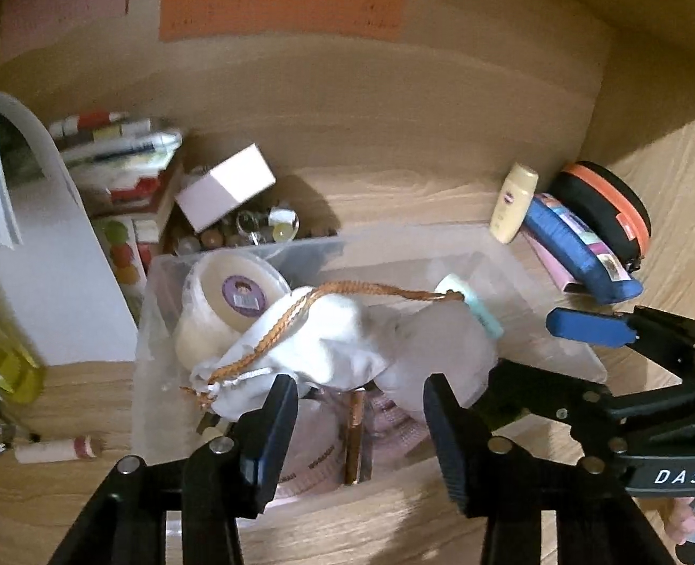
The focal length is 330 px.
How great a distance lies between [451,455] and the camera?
0.253 feet

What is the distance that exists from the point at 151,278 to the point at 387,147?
0.831ft

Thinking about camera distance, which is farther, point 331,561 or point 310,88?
point 310,88

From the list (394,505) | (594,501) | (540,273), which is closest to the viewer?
(594,501)

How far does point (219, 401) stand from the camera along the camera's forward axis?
0.449 feet

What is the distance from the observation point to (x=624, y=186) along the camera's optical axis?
281 mm

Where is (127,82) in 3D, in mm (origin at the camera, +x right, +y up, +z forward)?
(-187, 172, 192)

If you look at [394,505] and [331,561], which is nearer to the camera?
[331,561]

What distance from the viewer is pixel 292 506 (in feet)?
0.321

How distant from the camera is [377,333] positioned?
13.9 cm

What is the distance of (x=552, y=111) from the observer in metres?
0.323

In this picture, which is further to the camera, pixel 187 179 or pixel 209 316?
pixel 187 179

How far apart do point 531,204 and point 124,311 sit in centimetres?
43.5

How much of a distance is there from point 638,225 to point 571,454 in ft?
0.904

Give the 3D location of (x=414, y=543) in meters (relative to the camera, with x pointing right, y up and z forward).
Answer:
(0.037, -0.150, 0.142)

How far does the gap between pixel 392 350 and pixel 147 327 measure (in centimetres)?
12.6

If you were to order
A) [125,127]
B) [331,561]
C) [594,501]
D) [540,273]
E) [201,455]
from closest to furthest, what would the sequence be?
[594,501]
[201,455]
[331,561]
[125,127]
[540,273]

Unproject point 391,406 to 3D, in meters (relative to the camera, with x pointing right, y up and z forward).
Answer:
(0.026, -0.073, 0.183)

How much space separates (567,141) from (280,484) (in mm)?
508

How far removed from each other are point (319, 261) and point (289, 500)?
15.7 centimetres

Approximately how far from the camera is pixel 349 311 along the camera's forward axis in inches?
4.84

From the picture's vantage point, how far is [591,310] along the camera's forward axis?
31.1 centimetres

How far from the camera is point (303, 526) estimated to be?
0.147m
